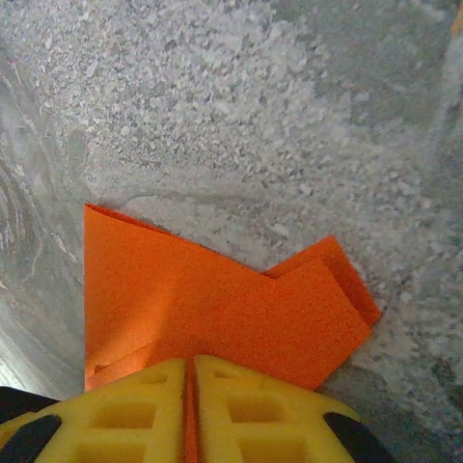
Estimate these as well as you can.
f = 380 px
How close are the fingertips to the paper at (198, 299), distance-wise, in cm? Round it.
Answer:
about 2 centimetres
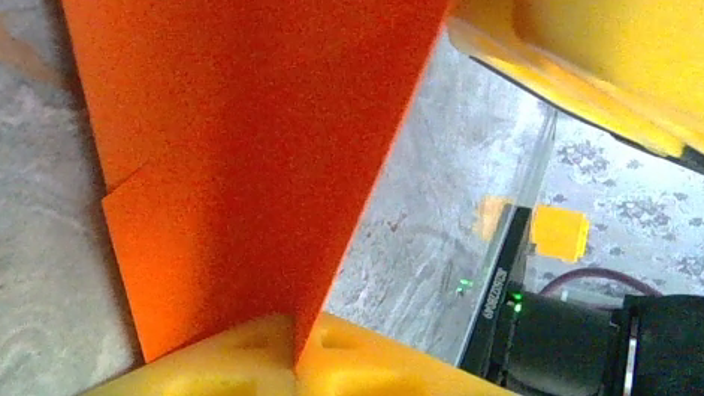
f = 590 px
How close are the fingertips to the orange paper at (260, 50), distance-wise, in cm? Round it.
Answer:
about 5 centimetres
